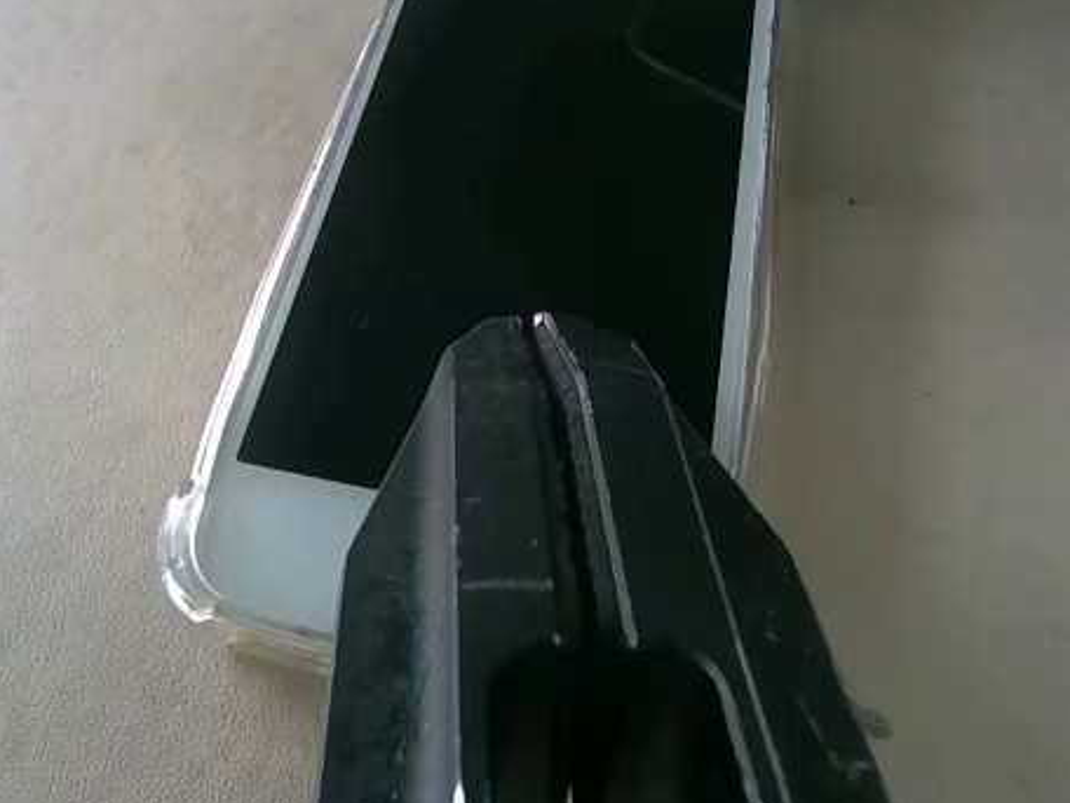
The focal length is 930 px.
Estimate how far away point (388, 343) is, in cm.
11.1
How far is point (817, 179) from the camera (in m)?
0.123
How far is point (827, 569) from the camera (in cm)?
9.6
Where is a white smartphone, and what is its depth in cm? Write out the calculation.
Pixel: (587, 172)
Edges: (304, 185), (759, 374)
Size in pixels = √((759 − 304)² + (374 − 185)²) = 493 px
Physical size ≈ 6.2 cm
Distance from the camera = focal length × physical size / size in pixels = 930 × 6.2 / 493 = 11.7 cm
